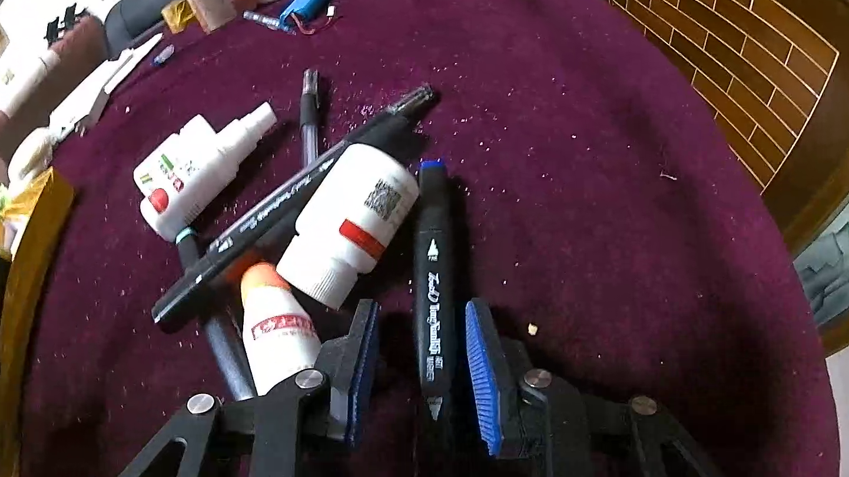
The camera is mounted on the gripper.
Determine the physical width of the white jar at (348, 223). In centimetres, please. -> about 3.2cm
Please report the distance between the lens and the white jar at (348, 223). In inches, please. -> about 4.8in
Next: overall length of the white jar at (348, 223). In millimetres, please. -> about 58mm
